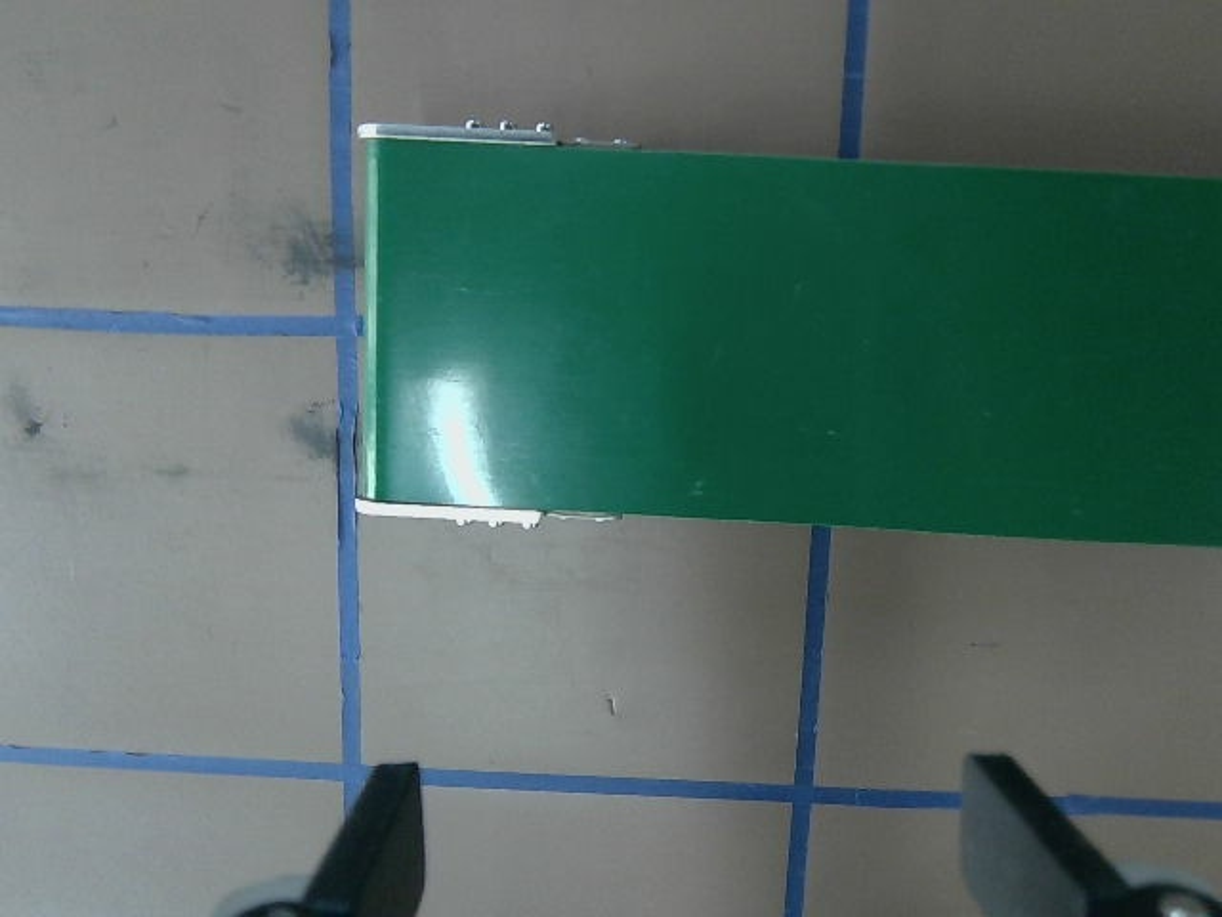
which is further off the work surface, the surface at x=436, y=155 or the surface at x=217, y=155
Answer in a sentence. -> It's the surface at x=436, y=155.
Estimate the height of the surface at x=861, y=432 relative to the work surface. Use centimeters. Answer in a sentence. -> Its height is 6.8 centimeters.
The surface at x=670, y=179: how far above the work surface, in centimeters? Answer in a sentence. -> Its height is 6.7 centimeters.
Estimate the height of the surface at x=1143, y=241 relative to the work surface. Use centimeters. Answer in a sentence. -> It's 6.6 centimeters up.
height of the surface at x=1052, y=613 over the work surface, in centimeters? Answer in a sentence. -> It's 0.0 centimeters up.
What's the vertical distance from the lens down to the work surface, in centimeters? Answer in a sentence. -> It's 43.9 centimeters up.
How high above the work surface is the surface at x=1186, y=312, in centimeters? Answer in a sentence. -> Its height is 6.6 centimeters.
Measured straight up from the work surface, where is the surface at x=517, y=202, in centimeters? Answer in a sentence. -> It's 6.8 centimeters up.
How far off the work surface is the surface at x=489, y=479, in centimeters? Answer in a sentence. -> Its height is 6.9 centimeters.
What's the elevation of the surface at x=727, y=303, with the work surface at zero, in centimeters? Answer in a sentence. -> It's 6.7 centimeters up.
